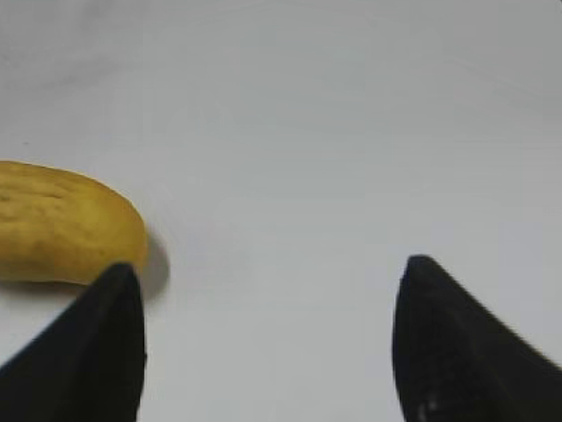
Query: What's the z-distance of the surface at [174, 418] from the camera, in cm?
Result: Its depth is about 32.3 centimetres.
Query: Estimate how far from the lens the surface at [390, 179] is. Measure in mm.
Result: About 397 millimetres.
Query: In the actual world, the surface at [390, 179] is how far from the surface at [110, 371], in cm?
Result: About 31.3 centimetres.
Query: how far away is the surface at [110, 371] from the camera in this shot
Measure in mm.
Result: 99 millimetres from the camera.
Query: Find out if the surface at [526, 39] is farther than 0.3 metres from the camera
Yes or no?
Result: Yes.
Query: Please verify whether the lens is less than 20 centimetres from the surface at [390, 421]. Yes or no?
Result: No.
